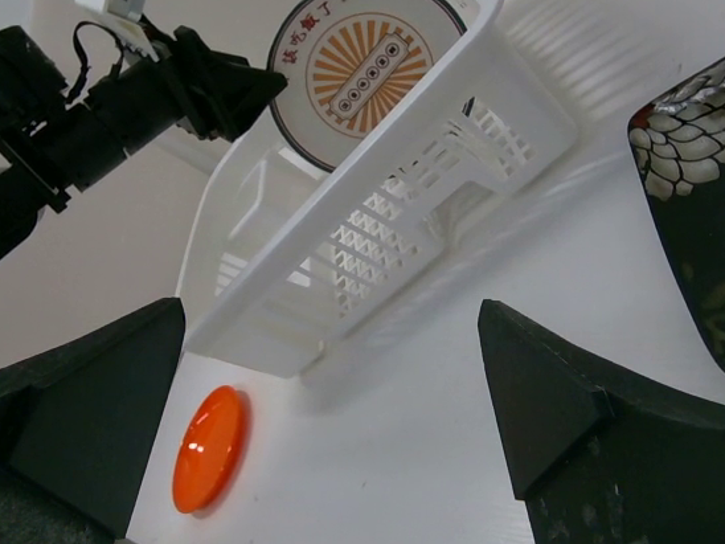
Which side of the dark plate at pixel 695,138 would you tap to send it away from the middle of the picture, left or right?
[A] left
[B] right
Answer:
A
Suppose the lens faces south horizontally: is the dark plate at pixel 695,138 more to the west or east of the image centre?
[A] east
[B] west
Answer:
B
